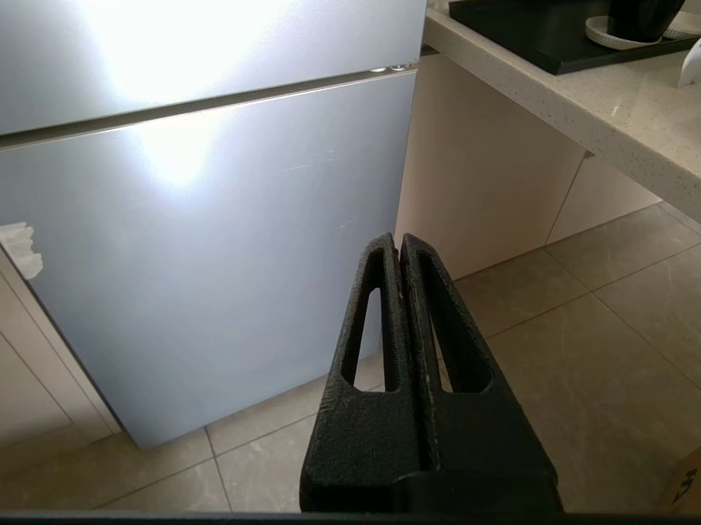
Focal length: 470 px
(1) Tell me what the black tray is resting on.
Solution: The black tray is on the pale speckled countertop.
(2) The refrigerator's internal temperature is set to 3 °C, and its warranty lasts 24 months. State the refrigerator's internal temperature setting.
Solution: 3 °C
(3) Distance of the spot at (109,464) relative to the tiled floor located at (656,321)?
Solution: Approx. 1.52 metres
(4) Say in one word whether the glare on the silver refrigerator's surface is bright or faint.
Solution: Bright
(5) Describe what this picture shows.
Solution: A black two-fingered gripper points toward a silver two-door refrigerator in a kitchen with a tiled floor, pale cabinets and a speckled counter holding a black tray.
